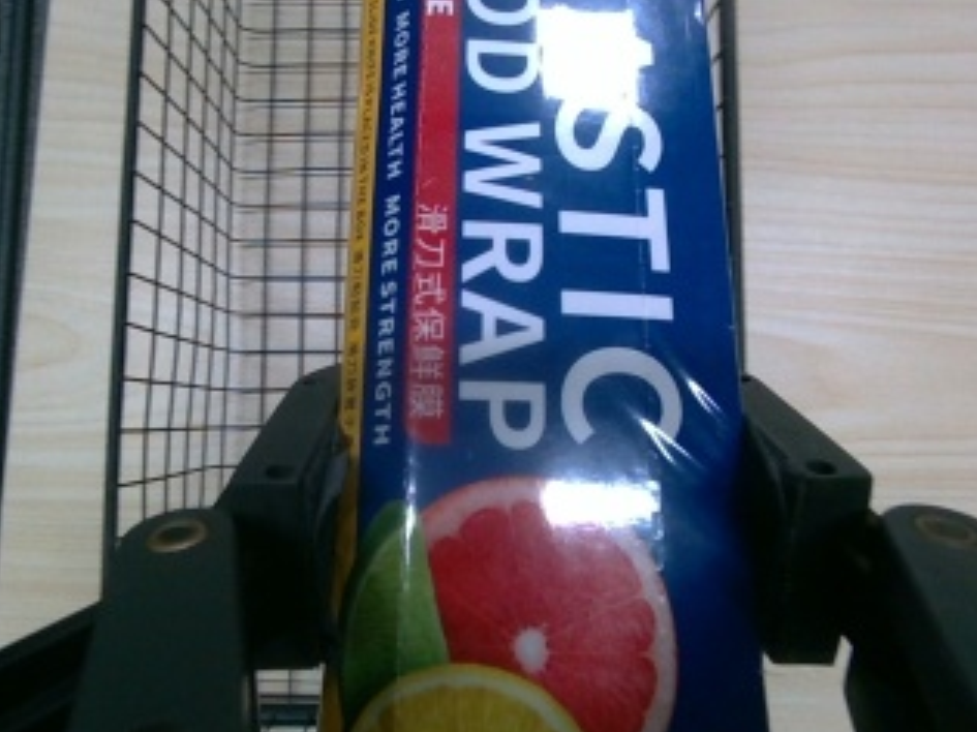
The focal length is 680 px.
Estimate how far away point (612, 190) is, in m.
0.090
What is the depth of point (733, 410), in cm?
8.4
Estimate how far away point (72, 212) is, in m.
0.243
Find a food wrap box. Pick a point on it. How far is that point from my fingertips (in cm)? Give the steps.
Where the fingertips would meet: pixel (513, 414), depth ≈ 11.4 cm
Food wrap box: pixel (544, 618), depth ≈ 7.5 cm
Forward = object depth - fingertip depth = 7.5 - 11.4 = -3.9 cm
Right of the fingertips ≈ 0.0 cm
Down from the fingertips ≈ 2.0 cm
Distance = sqrt(forward^2 + right^2 + down^2) = sqrt((-3.9)^2 + 0.0^2 + 2.0^2) = 4.4 cm
